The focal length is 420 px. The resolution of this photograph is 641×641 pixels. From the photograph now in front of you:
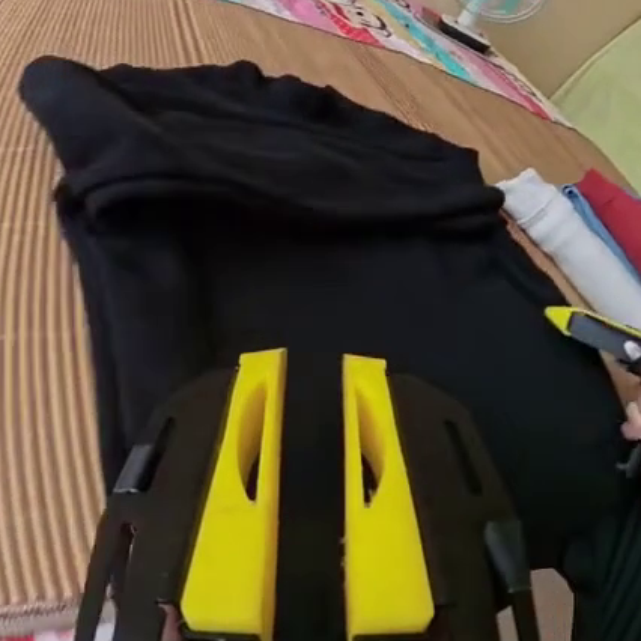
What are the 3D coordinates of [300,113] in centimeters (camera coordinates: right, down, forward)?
(-2.2, -23.0, 44.4)

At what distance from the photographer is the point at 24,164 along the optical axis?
0.971ft

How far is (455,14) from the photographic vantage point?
151.1 cm

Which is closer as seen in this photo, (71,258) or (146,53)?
(71,258)

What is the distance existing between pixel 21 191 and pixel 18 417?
19.1 centimetres

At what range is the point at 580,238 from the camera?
20.97 inches

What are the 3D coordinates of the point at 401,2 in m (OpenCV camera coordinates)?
(0.301, -1.219, 1.357)

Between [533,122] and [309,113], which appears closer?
[309,113]

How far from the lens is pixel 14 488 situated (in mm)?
172

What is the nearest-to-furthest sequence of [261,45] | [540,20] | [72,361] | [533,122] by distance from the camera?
[72,361] < [261,45] < [533,122] < [540,20]

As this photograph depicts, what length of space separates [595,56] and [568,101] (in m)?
0.319

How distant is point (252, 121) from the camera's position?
39.9 cm

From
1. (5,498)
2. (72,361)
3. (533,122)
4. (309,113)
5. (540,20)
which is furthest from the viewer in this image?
(540,20)

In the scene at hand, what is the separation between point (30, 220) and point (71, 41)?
353 millimetres

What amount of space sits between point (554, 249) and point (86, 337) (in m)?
0.582

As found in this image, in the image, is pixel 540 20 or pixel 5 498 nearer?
pixel 5 498

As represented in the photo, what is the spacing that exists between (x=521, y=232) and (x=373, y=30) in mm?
746

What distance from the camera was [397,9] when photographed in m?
1.255

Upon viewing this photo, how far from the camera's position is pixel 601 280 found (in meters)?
0.528

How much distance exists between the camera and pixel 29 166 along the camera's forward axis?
296mm

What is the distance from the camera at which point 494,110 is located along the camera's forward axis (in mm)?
935

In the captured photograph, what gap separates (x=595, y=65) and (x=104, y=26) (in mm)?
2455

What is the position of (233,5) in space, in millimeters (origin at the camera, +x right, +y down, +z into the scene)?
(-169, -629, 708)
